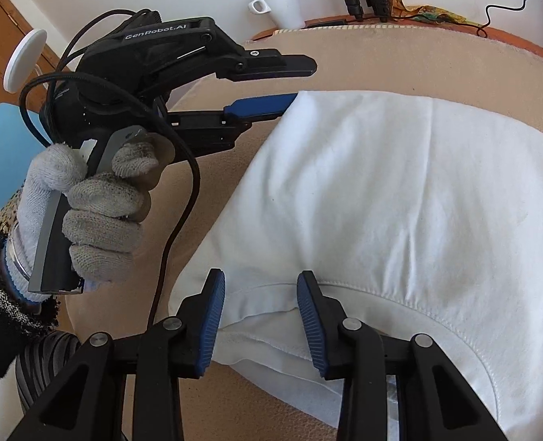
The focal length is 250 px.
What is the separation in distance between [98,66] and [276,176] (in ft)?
0.399

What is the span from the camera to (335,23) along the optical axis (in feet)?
1.055

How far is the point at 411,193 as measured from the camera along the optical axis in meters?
0.111

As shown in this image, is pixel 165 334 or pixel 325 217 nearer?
pixel 165 334

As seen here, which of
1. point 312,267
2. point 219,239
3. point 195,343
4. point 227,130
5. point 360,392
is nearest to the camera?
point 360,392

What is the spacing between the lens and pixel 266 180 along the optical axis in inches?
5.53

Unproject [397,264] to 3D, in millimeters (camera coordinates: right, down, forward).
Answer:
(55, 19, 97)

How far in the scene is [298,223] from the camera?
127 millimetres

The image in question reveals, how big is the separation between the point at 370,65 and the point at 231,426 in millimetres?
317

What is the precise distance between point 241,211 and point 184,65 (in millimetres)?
89

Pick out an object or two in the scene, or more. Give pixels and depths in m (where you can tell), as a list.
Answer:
- beige blanket (397, 69): 0.185 m
- blue chair (2, 153)
- white mug (282, 5): 0.328 m
- folded white garment (397, 210): 0.109 m

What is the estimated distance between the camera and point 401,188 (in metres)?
0.113

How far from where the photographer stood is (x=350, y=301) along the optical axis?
3.93 inches

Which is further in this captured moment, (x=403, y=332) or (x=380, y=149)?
(x=380, y=149)

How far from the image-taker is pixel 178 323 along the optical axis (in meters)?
0.075

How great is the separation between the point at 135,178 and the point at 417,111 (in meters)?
0.177

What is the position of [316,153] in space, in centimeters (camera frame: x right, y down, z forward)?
(2.6, -3.9, 13.9)

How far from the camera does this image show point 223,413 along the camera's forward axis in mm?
113
